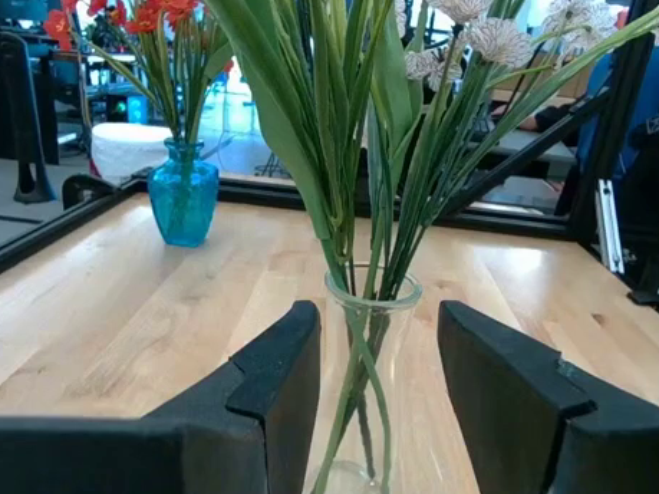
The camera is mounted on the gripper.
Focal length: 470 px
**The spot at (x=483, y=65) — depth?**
201 millimeters

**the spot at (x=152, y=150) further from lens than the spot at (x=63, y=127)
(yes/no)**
no

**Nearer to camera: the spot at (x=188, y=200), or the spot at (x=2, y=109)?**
the spot at (x=188, y=200)

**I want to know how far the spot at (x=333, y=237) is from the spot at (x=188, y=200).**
410 millimeters

